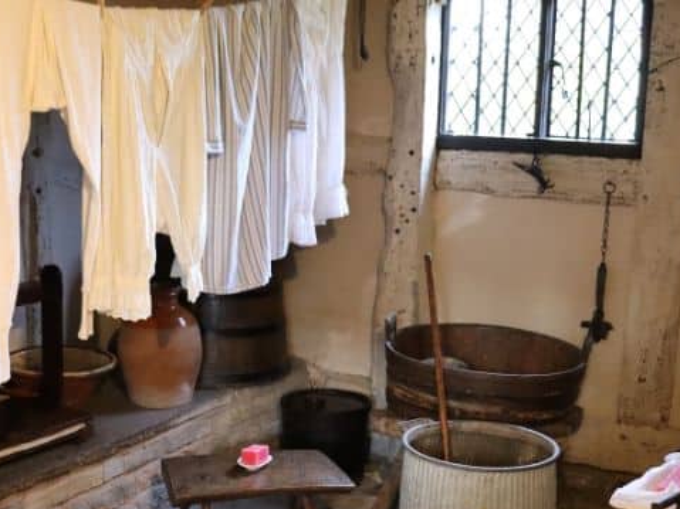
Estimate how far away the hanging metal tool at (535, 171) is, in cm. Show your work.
Opposite edges: (532, 154), (549, 190)
True size across the line of sight ~ 15.6 cm
Size in pixels = sqrt((549 - 532)**2 + (190 - 154)**2) = 40 px
Focal length ~ 950 px
Distance from the camera = focal length * true size / size in pixels = 950 * 15.6 / 40 = 370.5 cm
